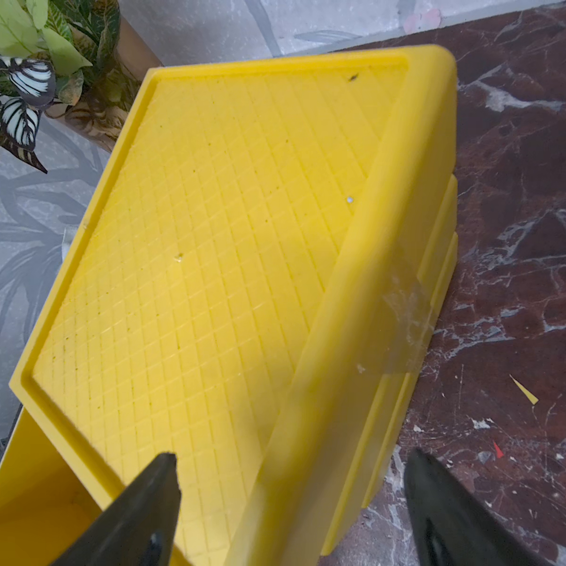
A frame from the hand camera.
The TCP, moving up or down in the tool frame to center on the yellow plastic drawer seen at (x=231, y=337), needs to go 1.3 cm up.
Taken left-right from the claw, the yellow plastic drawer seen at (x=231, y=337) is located 2.5 cm to the left.
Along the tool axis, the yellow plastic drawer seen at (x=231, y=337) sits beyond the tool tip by 4.3 cm.
